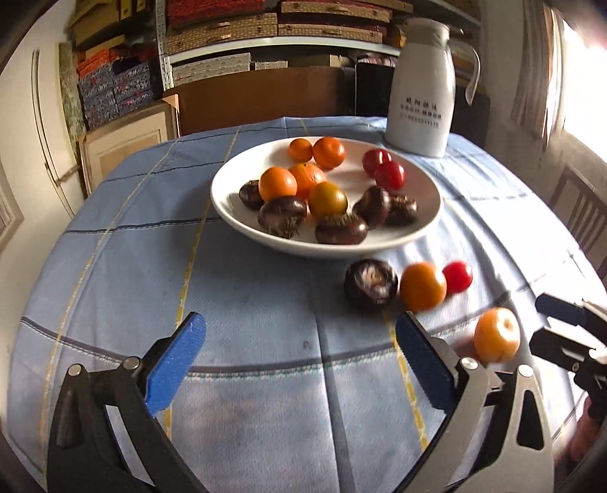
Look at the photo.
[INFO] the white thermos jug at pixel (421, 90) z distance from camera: 31.2cm.
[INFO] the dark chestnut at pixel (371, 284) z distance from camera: 15.6cm.
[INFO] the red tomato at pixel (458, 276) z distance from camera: 15.8cm.
